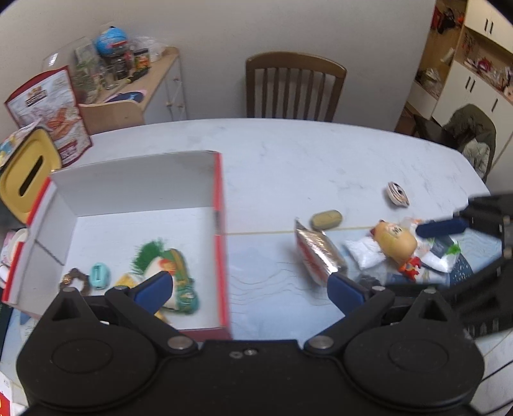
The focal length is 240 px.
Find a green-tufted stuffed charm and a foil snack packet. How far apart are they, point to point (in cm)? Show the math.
Green-tufted stuffed charm: pixel (183, 289), depth ~ 26.1 cm
Foil snack packet: pixel (315, 256), depth ~ 27.3 cm
Gap in the image plane ~ 15.8 cm
Depth gap = 27.3 - 26.1 = 1.2 cm
Total distance = sqrt(gap in the image plane**2 + depth gap**2) = sqrt(15.8**2 + 1.2**2) = 15.8 cm
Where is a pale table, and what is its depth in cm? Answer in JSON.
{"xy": [288, 154], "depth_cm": 46.5}
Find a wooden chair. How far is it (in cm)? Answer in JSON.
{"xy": [294, 86], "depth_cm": 100.2}
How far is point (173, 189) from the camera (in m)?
0.34
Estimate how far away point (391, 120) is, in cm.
123.6
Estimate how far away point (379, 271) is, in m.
0.32
